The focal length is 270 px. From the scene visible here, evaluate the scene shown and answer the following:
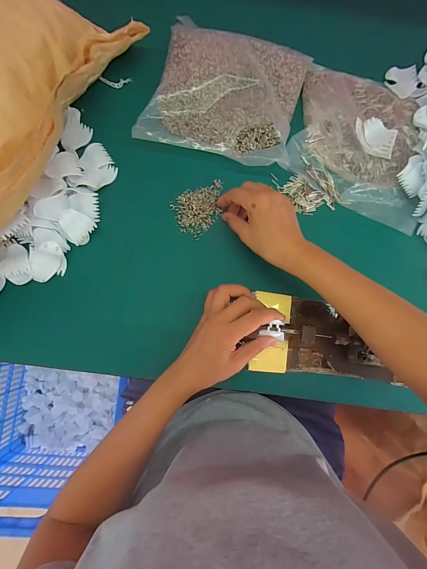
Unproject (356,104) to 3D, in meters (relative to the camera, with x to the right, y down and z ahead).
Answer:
(0.230, -0.291, 0.429)

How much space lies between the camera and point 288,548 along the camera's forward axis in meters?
0.20

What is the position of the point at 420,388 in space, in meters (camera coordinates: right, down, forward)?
(0.197, 0.099, 0.253)

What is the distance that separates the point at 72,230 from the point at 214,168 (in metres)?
0.23

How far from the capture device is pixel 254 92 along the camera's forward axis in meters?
0.41

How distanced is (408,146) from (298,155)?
17.1 centimetres

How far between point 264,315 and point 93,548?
27.1 cm

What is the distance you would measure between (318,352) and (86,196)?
38.7cm

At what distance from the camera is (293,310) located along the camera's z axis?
0.38m

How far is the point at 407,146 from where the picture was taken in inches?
16.23

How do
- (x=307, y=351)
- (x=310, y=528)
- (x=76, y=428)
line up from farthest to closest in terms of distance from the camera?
(x=76, y=428)
(x=307, y=351)
(x=310, y=528)

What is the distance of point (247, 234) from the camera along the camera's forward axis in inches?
13.47

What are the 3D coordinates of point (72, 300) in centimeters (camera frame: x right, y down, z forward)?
(-19.9, 2.2, 37.7)

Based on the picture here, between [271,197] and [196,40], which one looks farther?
[196,40]

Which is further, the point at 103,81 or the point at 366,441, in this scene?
the point at 366,441

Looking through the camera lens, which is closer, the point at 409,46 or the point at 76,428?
the point at 409,46

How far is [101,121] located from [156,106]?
0.10 meters

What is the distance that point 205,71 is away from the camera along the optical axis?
1.304 ft

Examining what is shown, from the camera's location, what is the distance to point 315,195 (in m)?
0.41

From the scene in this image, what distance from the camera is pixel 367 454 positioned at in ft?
2.08

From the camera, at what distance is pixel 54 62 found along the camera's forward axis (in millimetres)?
349

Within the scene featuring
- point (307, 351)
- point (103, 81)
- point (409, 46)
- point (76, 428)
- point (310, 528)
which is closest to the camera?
point (310, 528)

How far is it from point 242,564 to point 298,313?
0.27 meters
